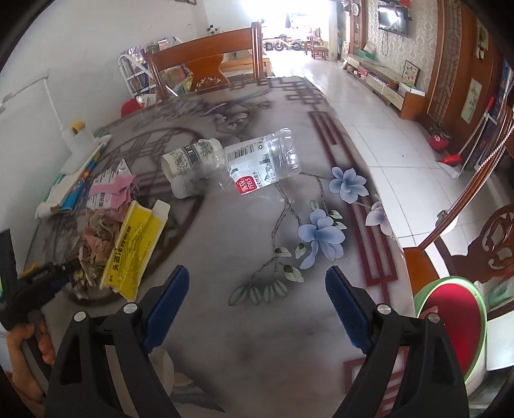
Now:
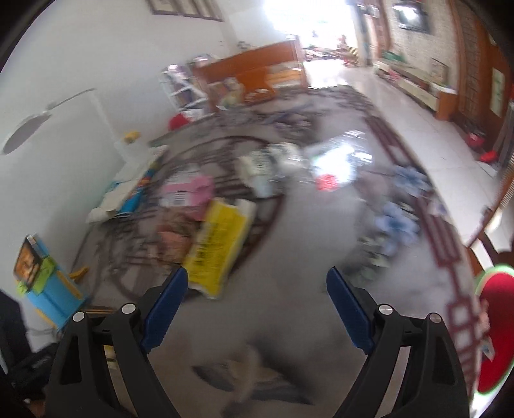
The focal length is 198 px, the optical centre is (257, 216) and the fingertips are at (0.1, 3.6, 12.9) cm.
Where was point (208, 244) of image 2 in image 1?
[122, 249]
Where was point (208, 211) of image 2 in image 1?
[127, 214]
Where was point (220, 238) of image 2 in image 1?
[133, 243]
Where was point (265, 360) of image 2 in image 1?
[177, 366]
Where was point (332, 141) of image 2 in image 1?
[263, 139]
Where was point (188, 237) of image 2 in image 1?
[108, 240]
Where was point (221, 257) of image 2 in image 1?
[135, 262]
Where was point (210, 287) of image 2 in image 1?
[125, 292]
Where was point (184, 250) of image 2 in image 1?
[105, 253]
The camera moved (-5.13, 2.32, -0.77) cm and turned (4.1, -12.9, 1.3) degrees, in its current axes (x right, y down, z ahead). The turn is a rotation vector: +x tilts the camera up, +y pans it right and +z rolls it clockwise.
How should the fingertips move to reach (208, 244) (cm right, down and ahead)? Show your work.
In image 1: (122, 249)
Lens distortion: too large to triangulate
Depth ≈ 22.3 cm
Right of the camera ≈ -5.7 cm
Down from the camera ≈ 3.2 cm
From the fingertips = (right, down, depth) − fingertips = (-5.7, 3.2, 22.3) − (0.1, 3.6, 12.9) = (-5.8, -0.4, 9.4) cm
Between the fingers? no
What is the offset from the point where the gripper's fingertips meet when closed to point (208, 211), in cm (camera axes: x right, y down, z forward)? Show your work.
In image 1: (127, 214)
Lens distortion: too large to triangulate
Depth ≈ 24.8 cm
Right of the camera = (x − centre x) × depth / focal length = (208 − 257) × 24.8 / 198 = -6.1 cm
Down from the camera = (y − centre y) × depth / focal length = (211 − 216) × 24.8 / 198 = -0.6 cm
From the fingertips = (right, down, depth) − fingertips = (-6.1, -0.6, 24.8) − (0.1, 3.6, 12.9) = (-6.2, -4.2, 11.9) cm
Between the fingers? no
